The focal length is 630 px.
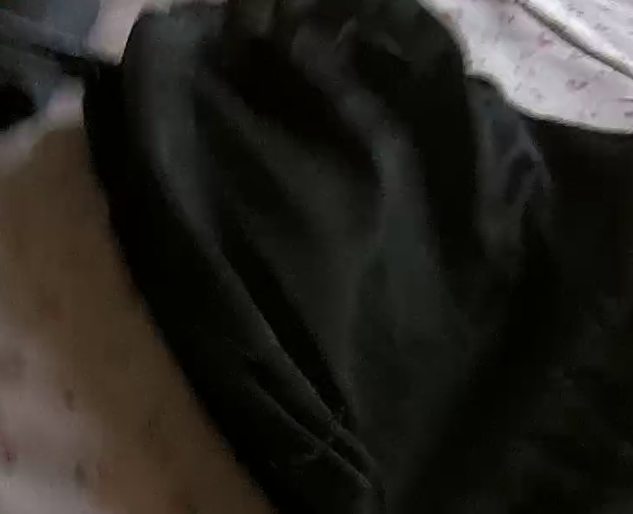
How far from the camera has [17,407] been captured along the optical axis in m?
0.22

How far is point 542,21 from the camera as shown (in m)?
0.47

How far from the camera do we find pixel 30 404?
0.22m

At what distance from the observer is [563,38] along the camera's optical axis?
17.57 inches

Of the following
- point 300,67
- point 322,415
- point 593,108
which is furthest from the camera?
point 593,108

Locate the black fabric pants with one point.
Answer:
(457, 298)

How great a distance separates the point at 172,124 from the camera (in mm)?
242

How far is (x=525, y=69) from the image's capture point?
408 mm

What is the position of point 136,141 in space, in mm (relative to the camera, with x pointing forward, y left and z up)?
(234, 68, 46)

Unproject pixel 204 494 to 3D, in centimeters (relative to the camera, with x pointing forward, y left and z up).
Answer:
(19.5, 3.8, -7.6)

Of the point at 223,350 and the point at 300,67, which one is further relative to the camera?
the point at 300,67

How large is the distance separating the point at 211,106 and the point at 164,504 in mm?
154

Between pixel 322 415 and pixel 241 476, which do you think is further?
pixel 241 476

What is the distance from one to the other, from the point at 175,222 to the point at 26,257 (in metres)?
0.11

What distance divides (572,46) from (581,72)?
4.4cm

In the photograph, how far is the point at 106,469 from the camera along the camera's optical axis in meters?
0.20

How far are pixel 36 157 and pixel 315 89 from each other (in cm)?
17.9

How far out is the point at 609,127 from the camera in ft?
1.18
